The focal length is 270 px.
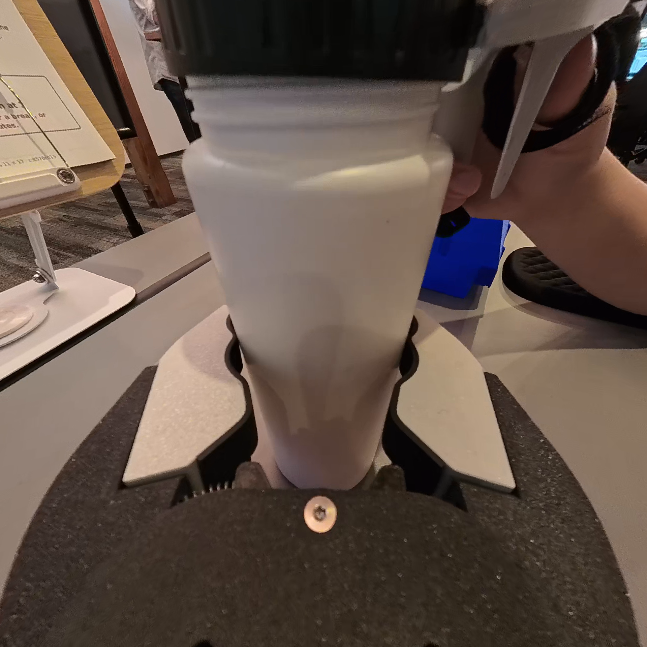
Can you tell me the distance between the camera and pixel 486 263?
11.06 inches

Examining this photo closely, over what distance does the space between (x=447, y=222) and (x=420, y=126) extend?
13.1 cm

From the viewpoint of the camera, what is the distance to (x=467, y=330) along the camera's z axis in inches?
11.28

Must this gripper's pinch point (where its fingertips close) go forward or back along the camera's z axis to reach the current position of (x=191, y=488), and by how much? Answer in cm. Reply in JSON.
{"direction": "back", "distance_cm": 8.3}

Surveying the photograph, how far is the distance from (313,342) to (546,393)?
246 mm

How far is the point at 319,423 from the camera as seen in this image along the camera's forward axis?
0.107 m

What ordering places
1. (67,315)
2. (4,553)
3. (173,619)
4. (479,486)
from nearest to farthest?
(173,619), (479,486), (4,553), (67,315)

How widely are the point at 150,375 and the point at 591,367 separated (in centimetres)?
33.9

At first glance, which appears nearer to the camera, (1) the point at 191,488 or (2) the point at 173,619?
(2) the point at 173,619

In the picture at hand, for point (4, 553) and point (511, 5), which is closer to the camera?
point (511, 5)

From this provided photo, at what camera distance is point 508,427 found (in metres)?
0.071

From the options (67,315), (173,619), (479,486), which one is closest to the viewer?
(173,619)

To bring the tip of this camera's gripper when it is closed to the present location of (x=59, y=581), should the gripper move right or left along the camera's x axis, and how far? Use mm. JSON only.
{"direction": "left", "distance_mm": 42}

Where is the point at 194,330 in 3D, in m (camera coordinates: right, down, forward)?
(-0.050, 0.003, 0.105)

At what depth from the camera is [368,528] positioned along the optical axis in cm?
4.8

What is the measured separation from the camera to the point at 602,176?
0.155 m

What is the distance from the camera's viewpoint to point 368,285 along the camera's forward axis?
0.069m

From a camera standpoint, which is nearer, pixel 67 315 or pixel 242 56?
pixel 242 56

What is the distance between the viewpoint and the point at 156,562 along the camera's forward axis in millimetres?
43

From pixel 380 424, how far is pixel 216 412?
0.087 metres

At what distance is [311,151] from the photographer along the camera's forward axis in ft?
0.168

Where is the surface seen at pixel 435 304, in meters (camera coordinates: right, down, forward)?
(0.132, -0.022, 0.319)

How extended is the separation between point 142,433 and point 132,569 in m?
0.030

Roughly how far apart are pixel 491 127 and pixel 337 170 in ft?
0.302

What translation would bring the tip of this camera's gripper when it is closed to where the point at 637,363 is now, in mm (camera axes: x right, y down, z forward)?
(289, 45, 105)

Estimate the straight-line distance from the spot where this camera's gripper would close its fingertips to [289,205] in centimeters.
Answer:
9.1

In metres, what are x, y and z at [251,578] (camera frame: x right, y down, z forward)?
(-0.011, 0.039, 0.042)
